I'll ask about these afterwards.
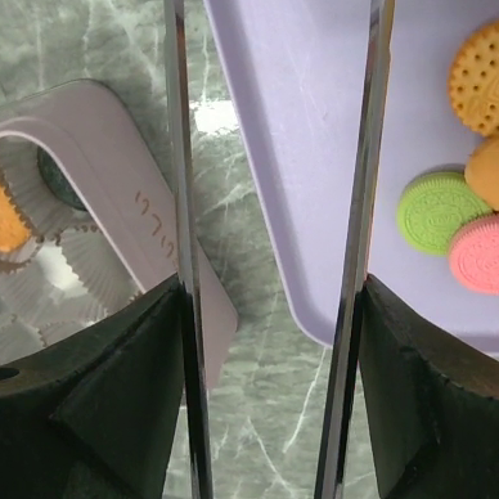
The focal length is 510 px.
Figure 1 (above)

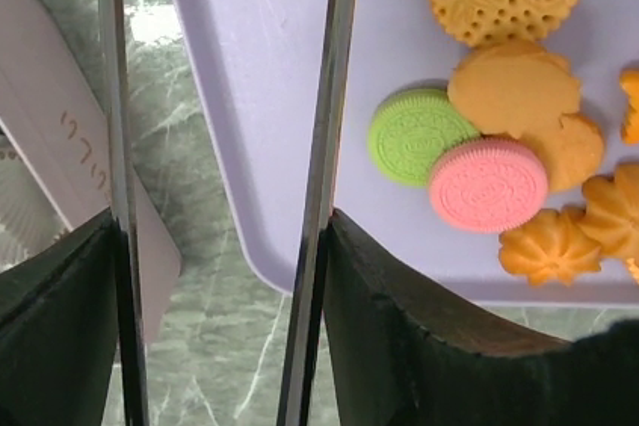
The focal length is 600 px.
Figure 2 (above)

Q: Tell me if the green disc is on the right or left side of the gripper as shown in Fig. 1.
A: right
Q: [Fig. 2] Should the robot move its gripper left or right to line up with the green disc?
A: right
